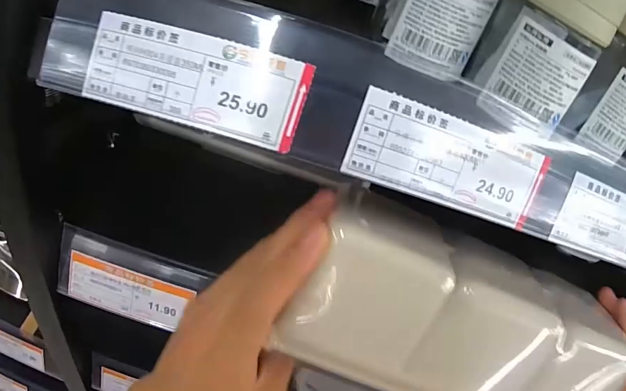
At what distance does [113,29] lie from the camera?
0.159 metres

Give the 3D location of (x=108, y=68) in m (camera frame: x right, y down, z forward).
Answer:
(-0.087, -0.054, 0.164)

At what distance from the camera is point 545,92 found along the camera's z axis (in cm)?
17.2

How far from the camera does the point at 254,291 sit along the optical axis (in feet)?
0.616

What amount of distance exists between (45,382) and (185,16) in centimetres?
57.7

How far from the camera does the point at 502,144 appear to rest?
7.14 inches

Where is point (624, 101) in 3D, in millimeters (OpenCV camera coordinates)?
(158, -48, 174)

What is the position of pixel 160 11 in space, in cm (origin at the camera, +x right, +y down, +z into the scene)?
(-6.3, -7.6, 16.0)

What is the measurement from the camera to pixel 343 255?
0.193 meters

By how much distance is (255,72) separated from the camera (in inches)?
6.64

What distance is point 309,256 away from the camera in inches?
7.48

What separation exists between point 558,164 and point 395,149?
0.084 metres

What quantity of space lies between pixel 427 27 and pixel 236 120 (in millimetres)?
96

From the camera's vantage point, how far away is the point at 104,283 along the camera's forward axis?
274 millimetres

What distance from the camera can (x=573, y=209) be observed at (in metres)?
0.193
